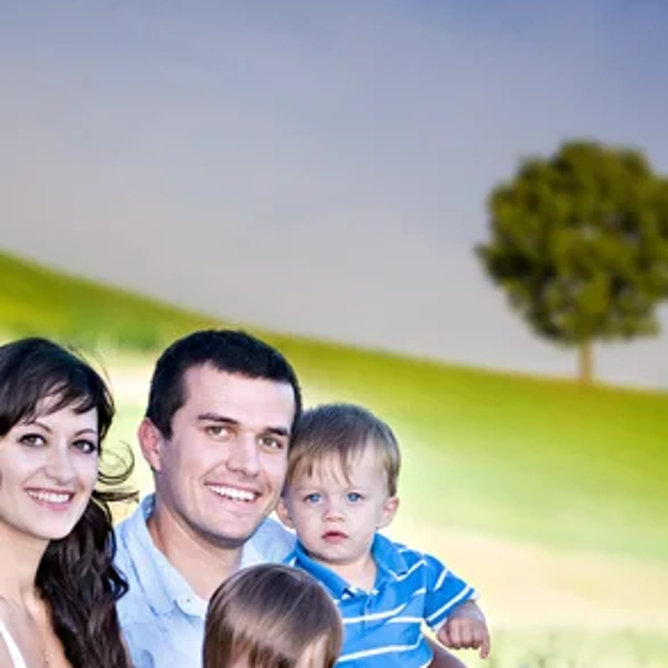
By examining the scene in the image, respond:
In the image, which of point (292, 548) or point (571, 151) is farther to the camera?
point (571, 151)

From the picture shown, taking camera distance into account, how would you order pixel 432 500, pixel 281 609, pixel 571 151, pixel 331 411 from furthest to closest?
pixel 571 151
pixel 432 500
pixel 331 411
pixel 281 609

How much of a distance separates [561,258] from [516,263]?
45 cm

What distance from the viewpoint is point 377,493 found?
537 cm

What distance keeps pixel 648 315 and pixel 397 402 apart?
2677 mm

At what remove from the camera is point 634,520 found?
1526 centimetres

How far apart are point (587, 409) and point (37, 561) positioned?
528 inches

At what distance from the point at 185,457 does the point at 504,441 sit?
11.7 metres

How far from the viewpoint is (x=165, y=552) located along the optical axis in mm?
5407

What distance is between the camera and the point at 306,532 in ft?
17.6

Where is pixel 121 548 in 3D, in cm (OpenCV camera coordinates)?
(-63, 64, 543)

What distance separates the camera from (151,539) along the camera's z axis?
543cm

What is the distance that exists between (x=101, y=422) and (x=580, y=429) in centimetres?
1293

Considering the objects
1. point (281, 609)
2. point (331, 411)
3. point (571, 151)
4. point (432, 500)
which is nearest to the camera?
point (281, 609)

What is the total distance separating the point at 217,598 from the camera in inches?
182

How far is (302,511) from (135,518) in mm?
508

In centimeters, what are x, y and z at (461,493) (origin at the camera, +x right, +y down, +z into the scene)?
(106, 132, 1503)

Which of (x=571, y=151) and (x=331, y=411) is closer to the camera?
(x=331, y=411)

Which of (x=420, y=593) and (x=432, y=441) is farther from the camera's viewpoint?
(x=432, y=441)

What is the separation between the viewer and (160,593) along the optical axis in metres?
5.32

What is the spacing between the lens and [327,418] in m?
5.36

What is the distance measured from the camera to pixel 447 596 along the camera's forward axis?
224 inches

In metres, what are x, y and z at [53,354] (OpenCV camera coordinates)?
(-0.73, 0.05, 4.77)
